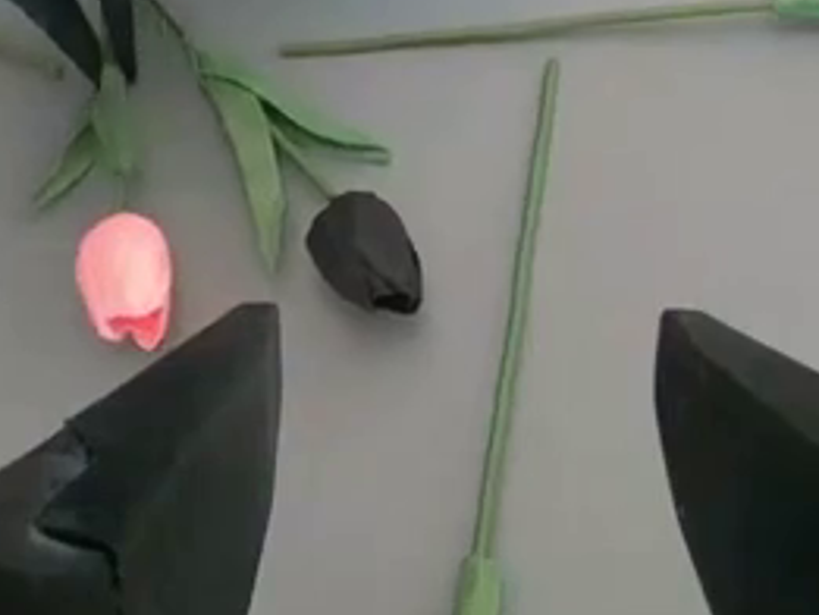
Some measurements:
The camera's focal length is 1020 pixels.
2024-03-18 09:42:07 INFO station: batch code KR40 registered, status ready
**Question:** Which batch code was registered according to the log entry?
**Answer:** The registered batch code is KR40.

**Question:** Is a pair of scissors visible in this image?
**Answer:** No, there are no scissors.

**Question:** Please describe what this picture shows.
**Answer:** The picture shows a pink tulip, a black tulip and long green stems lying on a grey surface, with dark gripper fingers at the lower edges.

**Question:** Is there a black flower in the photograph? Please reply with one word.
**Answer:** Yes

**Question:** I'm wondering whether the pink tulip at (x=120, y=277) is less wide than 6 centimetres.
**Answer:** yes

